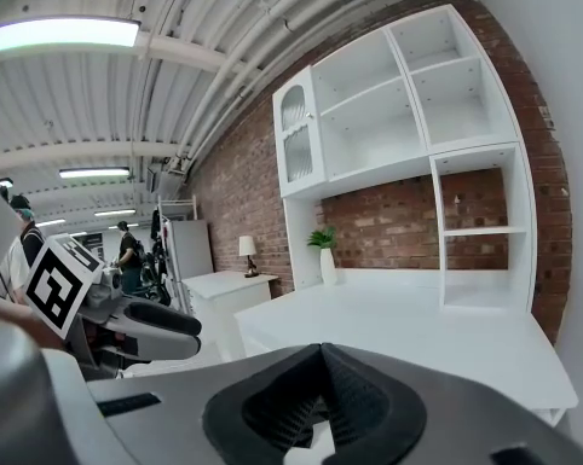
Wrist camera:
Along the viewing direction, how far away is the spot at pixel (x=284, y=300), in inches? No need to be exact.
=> ~34 in
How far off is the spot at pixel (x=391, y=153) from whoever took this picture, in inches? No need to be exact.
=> ~31 in
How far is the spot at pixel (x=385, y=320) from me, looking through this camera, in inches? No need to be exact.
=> ~19 in
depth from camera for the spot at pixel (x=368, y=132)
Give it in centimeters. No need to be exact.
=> ~86 cm
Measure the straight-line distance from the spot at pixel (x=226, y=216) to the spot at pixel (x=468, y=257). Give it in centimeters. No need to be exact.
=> ~238 cm
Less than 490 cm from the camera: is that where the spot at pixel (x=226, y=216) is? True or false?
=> true
